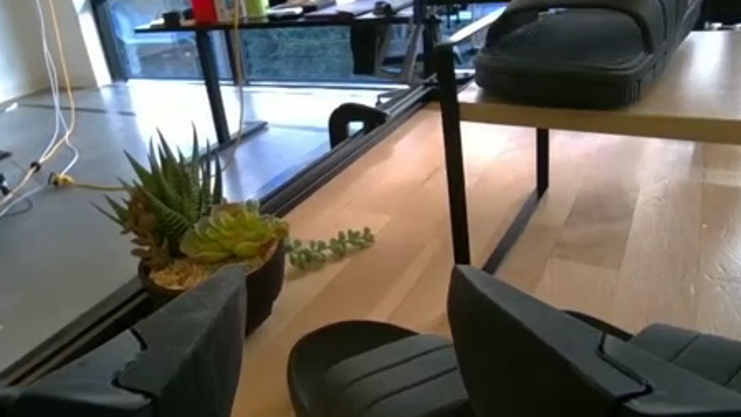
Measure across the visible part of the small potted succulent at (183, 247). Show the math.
Actual size: about 8.0 cm
Edges: (145, 288), (229, 201)
Apparent size = sqrt((229 - 145)^2 + (288 - 201)^2) = 121 px
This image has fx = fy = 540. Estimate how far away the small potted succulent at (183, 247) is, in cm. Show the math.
Distance = focal length * actual size / apparent size = 540 * 8.0 / 121 = 35.7 cm
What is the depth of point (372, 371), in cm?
25.3
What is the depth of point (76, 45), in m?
5.062
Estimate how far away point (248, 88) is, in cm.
433.5
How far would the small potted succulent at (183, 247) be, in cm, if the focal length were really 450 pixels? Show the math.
Distance = focal length * actual size / apparent size = 450 * 8.0 / 121 = 29.8 cm
